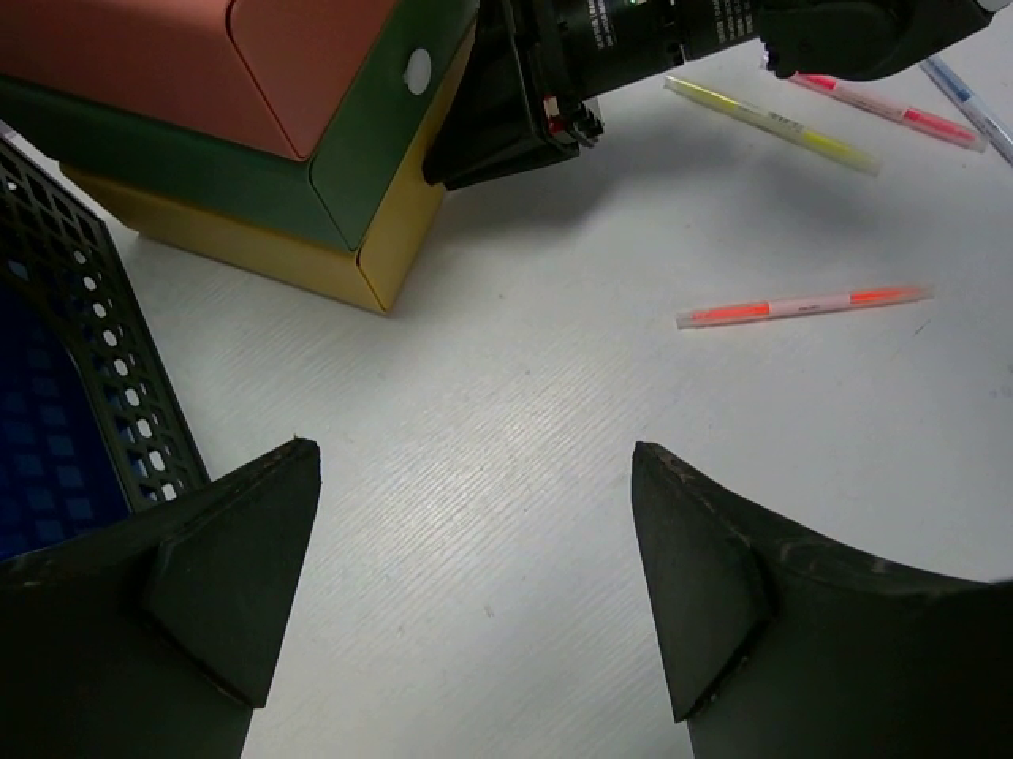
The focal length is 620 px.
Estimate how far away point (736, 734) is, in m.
0.085
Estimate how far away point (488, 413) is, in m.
0.371
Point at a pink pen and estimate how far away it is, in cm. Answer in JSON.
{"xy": [887, 103], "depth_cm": 41.8}
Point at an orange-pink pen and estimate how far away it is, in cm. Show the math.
Pixel: (800, 305)
Edge pixels: (676, 321), (926, 292)
Span in the image = √((926 - 676)² + (321 - 292)²) = 252 px
Real span ≈ 15.3 cm
Depth = focal length × real span / span in the image = 620 × 15.3 / 252 = 37.6 cm
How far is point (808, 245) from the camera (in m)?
0.389
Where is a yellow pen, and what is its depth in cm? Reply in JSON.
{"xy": [768, 120], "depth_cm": 41.8}
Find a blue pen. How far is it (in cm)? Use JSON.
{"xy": [961, 90], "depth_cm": 41.3}
